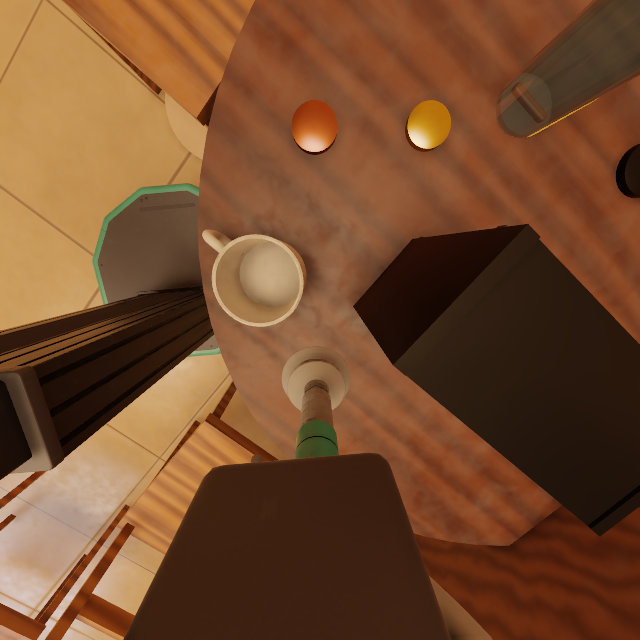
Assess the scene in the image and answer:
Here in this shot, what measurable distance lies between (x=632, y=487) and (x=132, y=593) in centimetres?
225.2

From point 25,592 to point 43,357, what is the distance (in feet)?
7.330

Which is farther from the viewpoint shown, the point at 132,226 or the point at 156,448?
the point at 156,448

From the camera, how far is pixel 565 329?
0.194 m

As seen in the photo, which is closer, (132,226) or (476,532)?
(476,532)

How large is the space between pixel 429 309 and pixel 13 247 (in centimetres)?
158.6

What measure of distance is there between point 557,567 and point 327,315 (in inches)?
21.32

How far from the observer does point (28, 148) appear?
1035 mm

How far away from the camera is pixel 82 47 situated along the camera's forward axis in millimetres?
967

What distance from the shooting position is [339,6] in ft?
1.081

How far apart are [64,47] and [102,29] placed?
2.343 ft

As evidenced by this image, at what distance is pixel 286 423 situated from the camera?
0.455m

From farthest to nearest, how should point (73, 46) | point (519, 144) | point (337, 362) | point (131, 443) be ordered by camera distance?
point (131, 443)
point (73, 46)
point (519, 144)
point (337, 362)

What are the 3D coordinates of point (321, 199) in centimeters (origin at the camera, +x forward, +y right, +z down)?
(37.5, 0.2, -15.8)

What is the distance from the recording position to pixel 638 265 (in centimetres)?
39.4

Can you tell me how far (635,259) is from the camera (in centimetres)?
39.2

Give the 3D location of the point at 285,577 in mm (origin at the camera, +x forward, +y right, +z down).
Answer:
(31, -4, 28)

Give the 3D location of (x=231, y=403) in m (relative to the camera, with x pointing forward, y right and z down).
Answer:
(1.283, -0.397, 0.374)

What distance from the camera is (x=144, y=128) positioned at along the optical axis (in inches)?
40.38

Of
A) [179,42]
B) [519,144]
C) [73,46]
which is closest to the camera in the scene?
[519,144]

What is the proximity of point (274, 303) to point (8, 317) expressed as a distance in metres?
1.444

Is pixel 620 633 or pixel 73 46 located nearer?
pixel 620 633

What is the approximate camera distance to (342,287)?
1.317 ft
